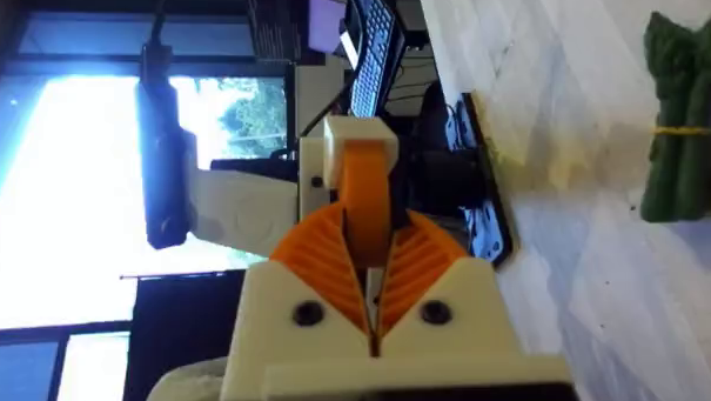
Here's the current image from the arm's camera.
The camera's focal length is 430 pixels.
So how far away from us is the spot at 21,360 in this picture, in feet? 6.8
From where this photo was taken, how far away is the spot at 22,85, in feet? 8.0
depth from camera for the spot at 38,312
[feet] 7.3
What's the z-distance of the spot at 100,82 from the camera, in feet? 8.2
Say the depth of the spot at 104,215. [feet] 7.8
How far away from the viewer does the spot at 122,314 sit, in feet? 7.5
Along the viewing direction, how far away is the spot at 86,194, in feet? 7.9
